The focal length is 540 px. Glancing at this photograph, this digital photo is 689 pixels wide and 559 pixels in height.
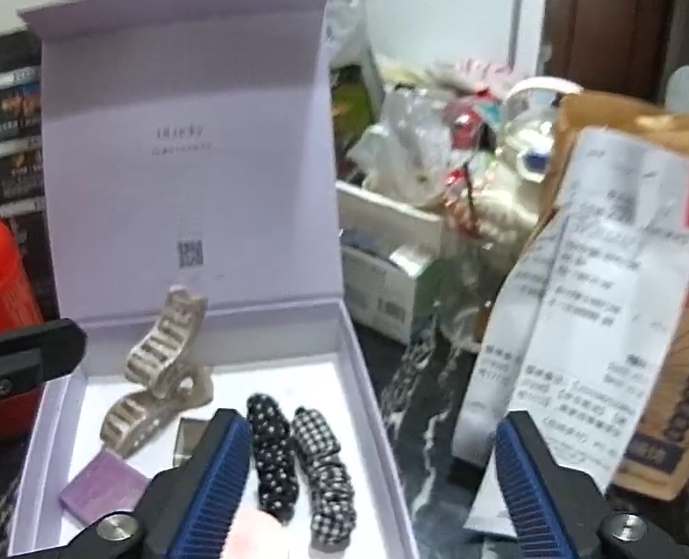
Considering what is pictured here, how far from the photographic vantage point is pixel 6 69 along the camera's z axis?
345 mm

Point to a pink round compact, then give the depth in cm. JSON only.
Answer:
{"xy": [257, 548], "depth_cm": 27.7}

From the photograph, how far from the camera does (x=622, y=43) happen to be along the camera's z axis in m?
3.137

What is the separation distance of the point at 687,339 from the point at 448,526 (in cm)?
18.5

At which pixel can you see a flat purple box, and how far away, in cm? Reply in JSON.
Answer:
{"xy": [104, 486], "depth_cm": 31.0}

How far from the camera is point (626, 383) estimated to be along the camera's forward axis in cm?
26.2

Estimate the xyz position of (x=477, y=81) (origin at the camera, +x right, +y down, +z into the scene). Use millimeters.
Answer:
(214, -324, 822)

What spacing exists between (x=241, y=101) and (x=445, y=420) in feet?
0.916

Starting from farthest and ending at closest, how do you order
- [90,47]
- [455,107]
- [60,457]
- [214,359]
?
[455,107] > [214,359] > [90,47] > [60,457]

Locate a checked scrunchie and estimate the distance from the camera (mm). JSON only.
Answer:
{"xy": [327, 486], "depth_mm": 300}

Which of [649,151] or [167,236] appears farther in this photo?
[167,236]

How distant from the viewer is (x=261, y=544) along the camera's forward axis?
0.278 meters

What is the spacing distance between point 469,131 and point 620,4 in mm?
3336

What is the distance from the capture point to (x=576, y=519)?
80 mm

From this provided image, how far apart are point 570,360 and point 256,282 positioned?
229mm

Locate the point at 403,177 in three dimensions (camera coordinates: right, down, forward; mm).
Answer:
(54, -94, 490)

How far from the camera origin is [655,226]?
0.248 m

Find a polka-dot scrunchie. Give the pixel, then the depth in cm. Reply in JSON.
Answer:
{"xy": [268, 460], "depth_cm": 32.5}

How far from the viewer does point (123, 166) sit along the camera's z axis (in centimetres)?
37.0

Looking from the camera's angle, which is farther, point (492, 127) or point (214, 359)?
point (492, 127)

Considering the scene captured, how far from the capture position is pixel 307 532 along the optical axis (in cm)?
30.9
